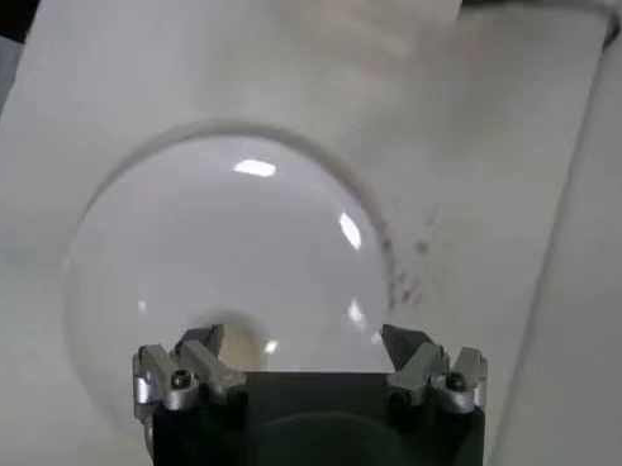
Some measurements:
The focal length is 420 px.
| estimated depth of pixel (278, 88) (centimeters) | 42 |
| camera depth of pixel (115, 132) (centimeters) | 39 |
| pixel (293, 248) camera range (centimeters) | 42 |
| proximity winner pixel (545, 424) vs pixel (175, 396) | pixel (175, 396) |
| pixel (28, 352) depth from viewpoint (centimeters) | 37 |
